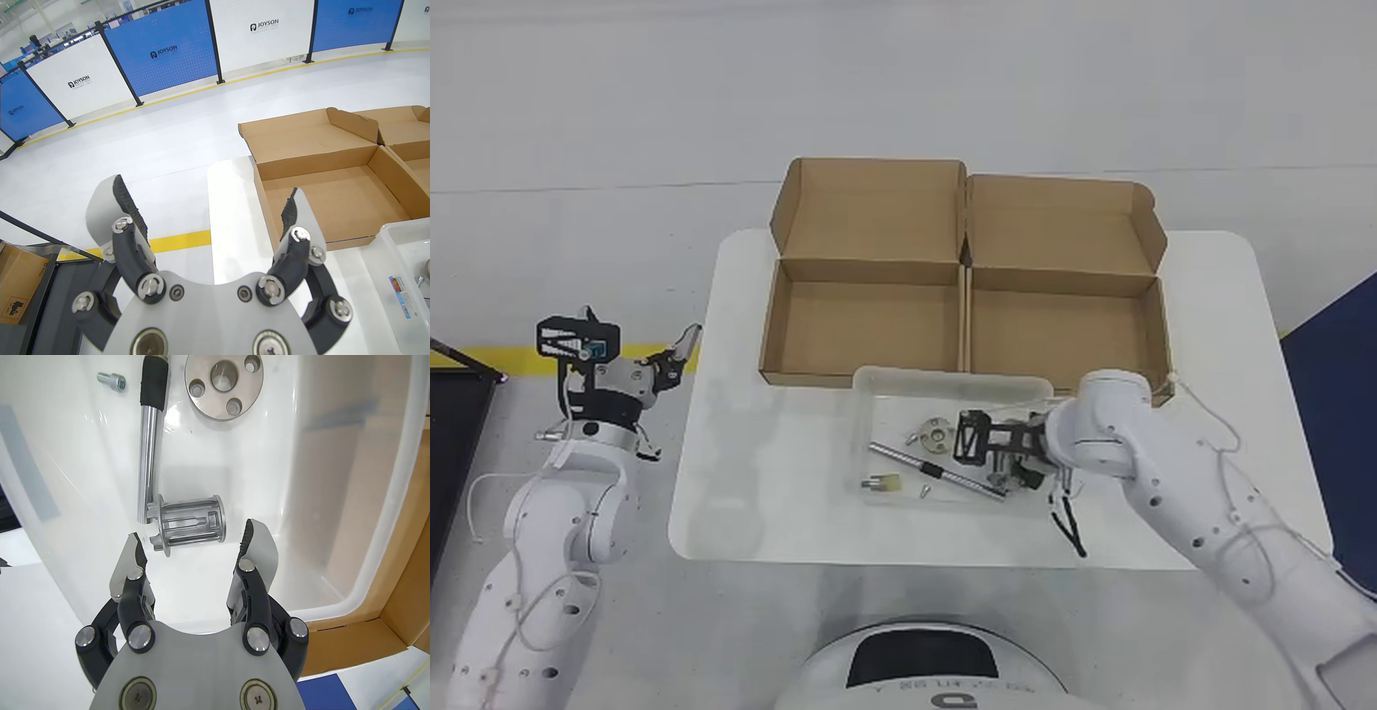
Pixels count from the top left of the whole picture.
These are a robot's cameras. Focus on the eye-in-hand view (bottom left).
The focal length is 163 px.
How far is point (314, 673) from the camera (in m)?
0.21
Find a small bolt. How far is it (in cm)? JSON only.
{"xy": [111, 382], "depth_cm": 12.2}
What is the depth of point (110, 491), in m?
0.16
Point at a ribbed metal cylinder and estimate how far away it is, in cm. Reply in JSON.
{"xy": [189, 523], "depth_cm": 13.8}
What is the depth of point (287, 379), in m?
0.13
